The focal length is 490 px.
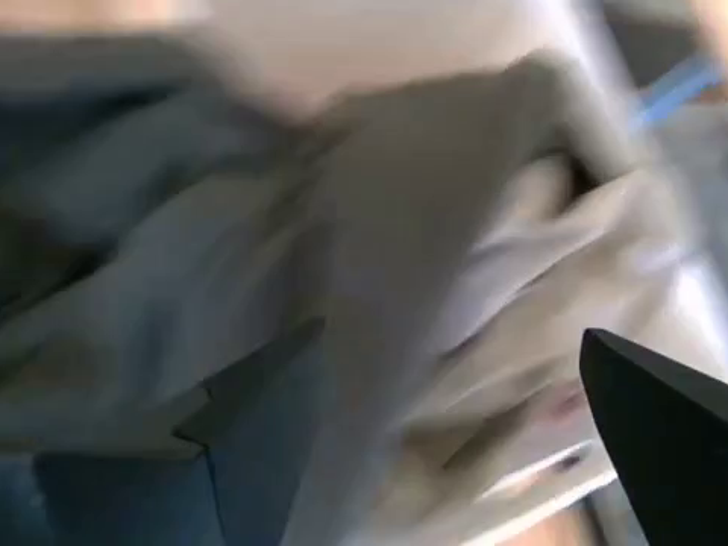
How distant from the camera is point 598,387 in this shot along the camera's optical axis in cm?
9.5

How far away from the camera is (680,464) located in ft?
0.228

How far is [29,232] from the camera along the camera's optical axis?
28.1 cm

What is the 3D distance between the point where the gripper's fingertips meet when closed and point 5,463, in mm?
84

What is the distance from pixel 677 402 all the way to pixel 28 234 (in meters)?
0.312

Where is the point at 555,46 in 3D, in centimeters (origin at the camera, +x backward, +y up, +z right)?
(-40.2, 19.2, 16.3)

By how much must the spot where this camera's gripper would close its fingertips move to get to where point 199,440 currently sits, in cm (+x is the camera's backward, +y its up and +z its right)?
(4.7, -0.1, -4.0)

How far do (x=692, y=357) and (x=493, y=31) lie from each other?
0.307 meters

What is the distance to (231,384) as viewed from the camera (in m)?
0.077

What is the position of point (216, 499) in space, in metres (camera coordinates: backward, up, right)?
(-0.063, -0.028, -0.018)

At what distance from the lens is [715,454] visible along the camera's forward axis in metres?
0.062

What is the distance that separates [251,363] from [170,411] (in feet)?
0.059

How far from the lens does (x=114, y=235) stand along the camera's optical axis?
284mm

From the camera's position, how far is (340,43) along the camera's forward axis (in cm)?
41.1

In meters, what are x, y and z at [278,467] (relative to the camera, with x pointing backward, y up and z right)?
(-0.082, -0.032, -0.014)

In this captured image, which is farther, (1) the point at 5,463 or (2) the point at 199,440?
(2) the point at 199,440

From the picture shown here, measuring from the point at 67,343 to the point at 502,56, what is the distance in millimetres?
398

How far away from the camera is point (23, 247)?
11.04 inches

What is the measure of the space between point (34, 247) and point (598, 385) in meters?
0.293

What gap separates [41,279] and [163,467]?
274mm

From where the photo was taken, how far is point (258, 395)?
0.241 ft
